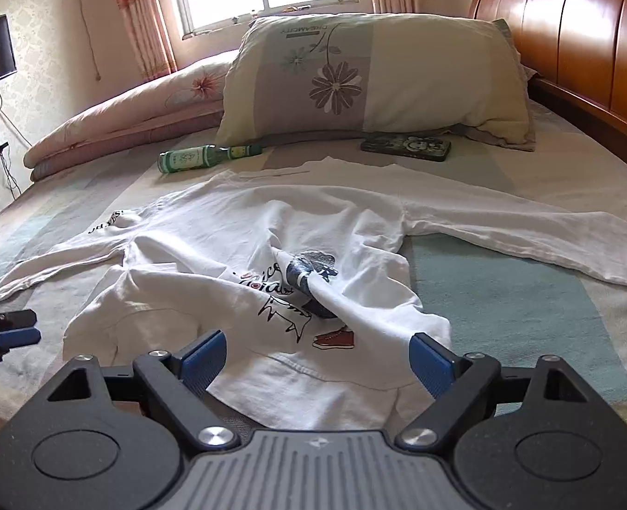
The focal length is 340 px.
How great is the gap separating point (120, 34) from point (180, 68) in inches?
26.14

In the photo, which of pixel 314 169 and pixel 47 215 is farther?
pixel 47 215

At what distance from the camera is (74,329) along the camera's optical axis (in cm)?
30.4

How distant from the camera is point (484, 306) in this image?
0.279 m

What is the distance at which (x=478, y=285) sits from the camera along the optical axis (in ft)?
0.987

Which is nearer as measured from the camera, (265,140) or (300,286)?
(300,286)

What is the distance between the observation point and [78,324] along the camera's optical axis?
304 mm

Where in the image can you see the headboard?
(608, 31)

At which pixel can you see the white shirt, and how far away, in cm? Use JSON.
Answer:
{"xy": [283, 235], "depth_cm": 42.8}

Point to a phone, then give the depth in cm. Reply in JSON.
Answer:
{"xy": [406, 147], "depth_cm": 58.1}

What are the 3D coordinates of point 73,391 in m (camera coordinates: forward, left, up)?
(0.068, 0.062, -0.035)

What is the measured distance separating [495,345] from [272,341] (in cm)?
18.8

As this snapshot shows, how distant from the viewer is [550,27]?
643mm

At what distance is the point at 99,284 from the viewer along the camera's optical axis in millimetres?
415

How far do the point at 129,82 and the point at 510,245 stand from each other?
119.67 inches

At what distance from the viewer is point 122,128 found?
99.4cm

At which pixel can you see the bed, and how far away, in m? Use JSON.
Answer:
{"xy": [515, 309], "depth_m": 0.267}

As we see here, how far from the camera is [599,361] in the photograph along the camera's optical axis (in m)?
0.198

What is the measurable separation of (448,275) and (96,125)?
121.8 cm

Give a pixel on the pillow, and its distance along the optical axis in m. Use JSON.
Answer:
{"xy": [376, 73], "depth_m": 0.586}

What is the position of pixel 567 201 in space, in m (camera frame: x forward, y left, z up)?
(0.377, -0.349, 0.075)

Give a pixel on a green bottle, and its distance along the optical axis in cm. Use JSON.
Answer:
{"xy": [205, 155], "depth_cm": 68.8}

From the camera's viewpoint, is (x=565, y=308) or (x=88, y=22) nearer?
(x=565, y=308)
